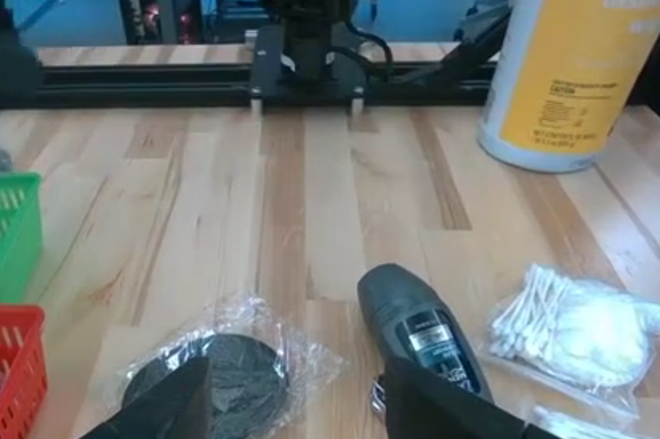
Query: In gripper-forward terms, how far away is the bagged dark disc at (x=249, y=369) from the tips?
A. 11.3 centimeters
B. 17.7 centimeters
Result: B
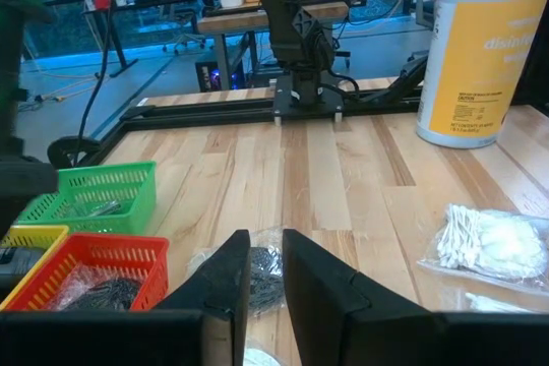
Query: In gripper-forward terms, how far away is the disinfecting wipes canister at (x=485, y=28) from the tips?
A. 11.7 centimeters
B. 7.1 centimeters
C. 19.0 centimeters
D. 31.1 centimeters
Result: D
